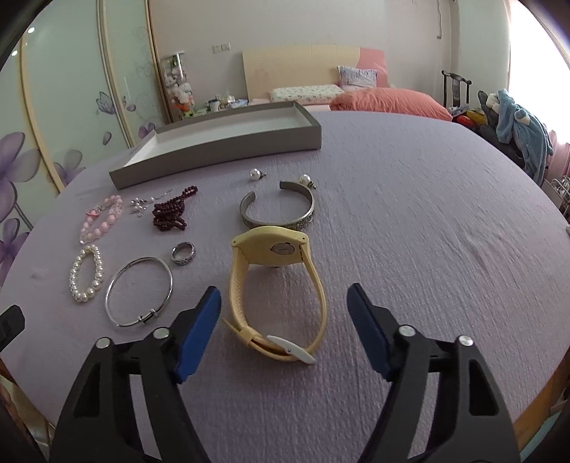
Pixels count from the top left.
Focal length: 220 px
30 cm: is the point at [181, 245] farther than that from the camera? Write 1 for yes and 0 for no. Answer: 0
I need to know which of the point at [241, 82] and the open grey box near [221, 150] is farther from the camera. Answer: the point at [241, 82]
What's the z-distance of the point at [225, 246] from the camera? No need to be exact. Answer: approx. 17 cm
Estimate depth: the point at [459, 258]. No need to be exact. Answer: approx. 14 cm
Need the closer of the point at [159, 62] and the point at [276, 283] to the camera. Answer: the point at [276, 283]
